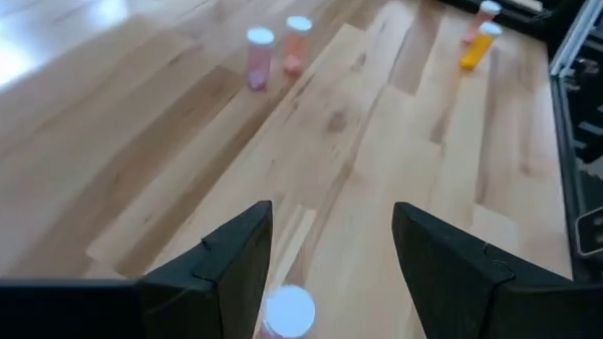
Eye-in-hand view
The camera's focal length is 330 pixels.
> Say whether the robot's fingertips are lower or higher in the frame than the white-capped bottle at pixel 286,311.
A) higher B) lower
A
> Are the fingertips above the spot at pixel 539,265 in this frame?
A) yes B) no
A
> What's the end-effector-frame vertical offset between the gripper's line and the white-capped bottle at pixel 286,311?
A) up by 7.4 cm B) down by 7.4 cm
B
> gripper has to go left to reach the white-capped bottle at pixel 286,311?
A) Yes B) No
A
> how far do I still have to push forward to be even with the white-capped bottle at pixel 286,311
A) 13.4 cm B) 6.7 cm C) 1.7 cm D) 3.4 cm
D
